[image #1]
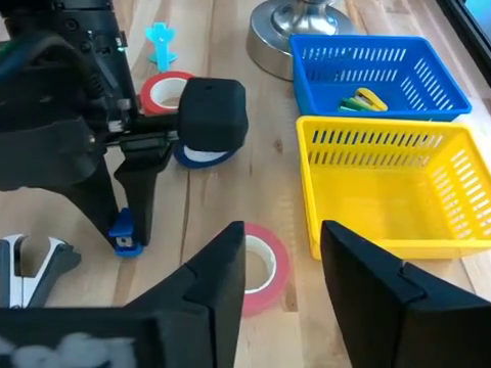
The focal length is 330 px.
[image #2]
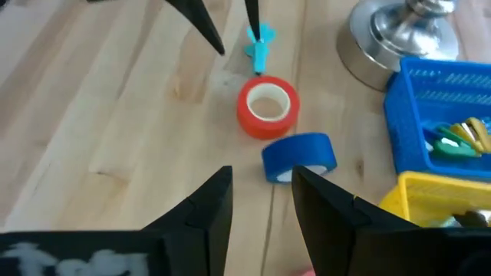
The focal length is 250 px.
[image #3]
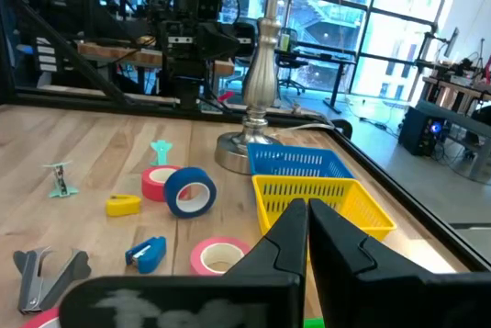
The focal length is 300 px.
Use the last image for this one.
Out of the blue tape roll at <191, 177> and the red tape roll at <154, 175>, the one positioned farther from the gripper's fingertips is the red tape roll.
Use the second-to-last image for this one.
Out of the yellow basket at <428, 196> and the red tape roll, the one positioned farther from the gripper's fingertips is the yellow basket.
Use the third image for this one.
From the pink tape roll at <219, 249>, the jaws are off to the right as seen in the photo.
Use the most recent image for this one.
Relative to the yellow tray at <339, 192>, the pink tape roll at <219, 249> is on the left in the image.
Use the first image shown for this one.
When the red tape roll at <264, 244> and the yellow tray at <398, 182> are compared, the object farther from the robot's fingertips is the yellow tray.
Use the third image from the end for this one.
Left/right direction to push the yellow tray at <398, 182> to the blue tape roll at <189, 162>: left.
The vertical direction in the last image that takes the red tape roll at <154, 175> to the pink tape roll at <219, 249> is down.
